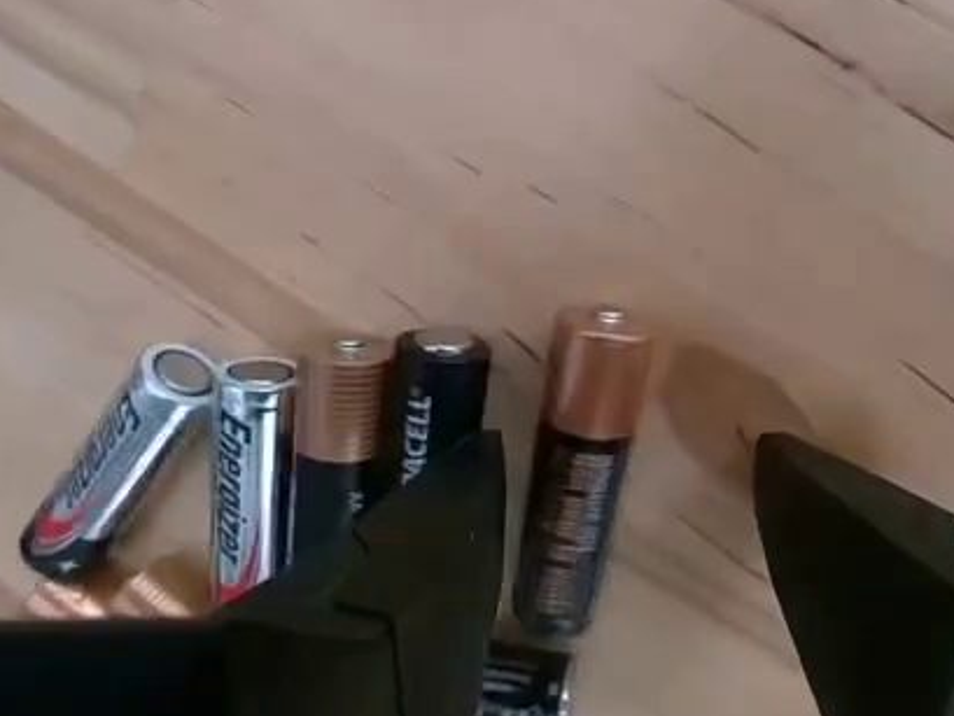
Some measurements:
Along the tool's pointing axis, how far past the tip is the silvery battery at [155, 413]? Report lengths in inches. Digits only.
0.6
Depth to the black-and-silver battery at [523, 712], please. Report lengths in inches. Digits only.
4.7
Is the gripper lined up with the silvery battery at [155, 413] to within 1 inch? (yes/no)
No.
How far back from the lens is the copper-topped battery at [600, 339]? Report lengths in inches. Digits only.
4.0
Operator check: the black-and-silver battery at [523, 712] left or right of TCP?
left
Does pointing the jaws straight at the black-and-silver battery at [523, 712] require an upward or a downward shift in the gripper camera image?
down
As the gripper's camera sees it, which way, up or down, to aim at the copper-topped battery at [600, 339]?
up
how far is the copper-topped battery at [600, 339] off the gripper centerline, left or right? Report lengths in inches. Digits only. Count right as positive.
-0.3
